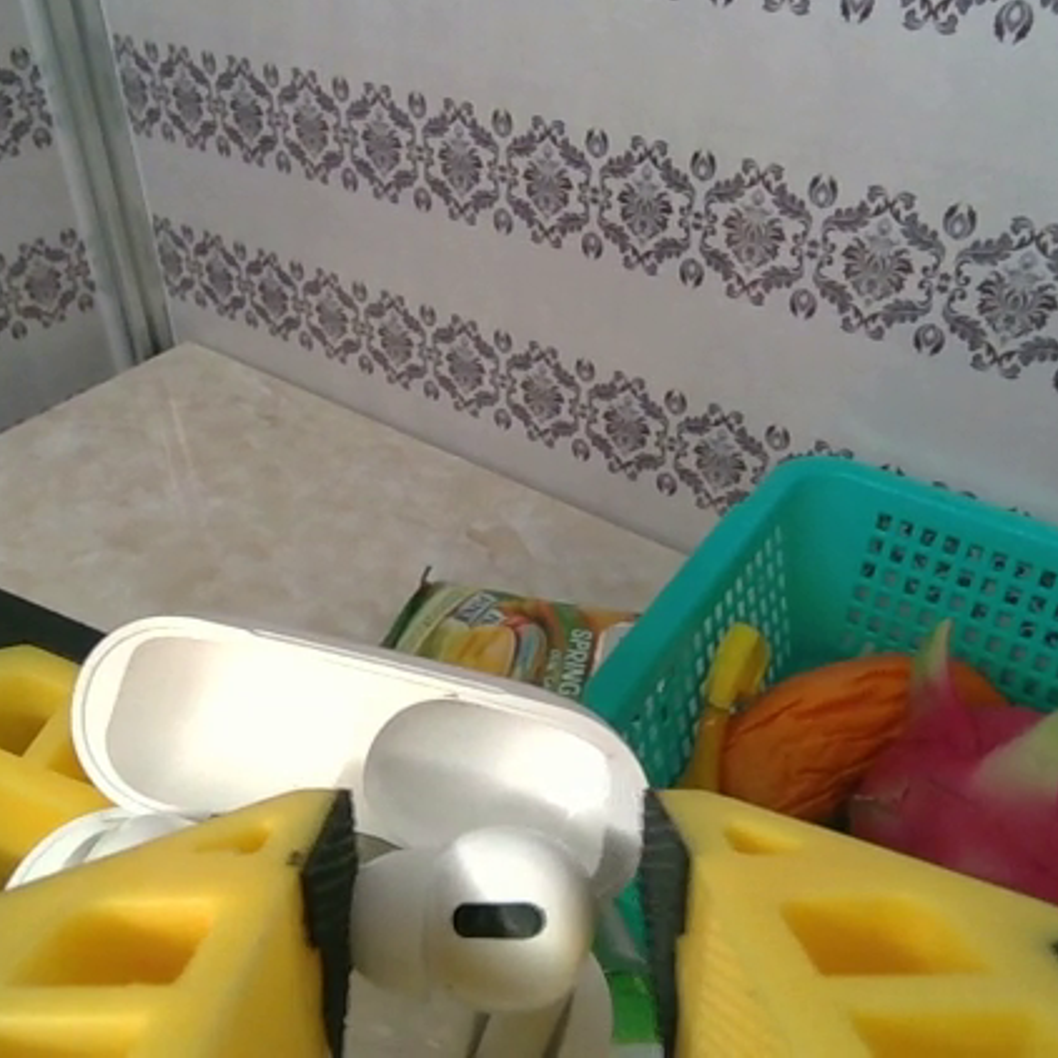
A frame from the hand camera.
Question: Which of the earbud seen at (480, 918) or the dragon fruit seen at (1026, 801) could be slid left, as the camera sees it, without getting any closer to the other?
Answer: the earbud

Question: Looking from the camera, where would a wedge on the green packet seen at (540, 643) stop it from drifting sideways into the dragon fruit seen at (1026, 801), left or right?
Answer: right

Question: Is `depth(the earbud seen at (480, 918)) - depth(the dragon fruit seen at (1026, 801))` negative or positive?
Answer: negative

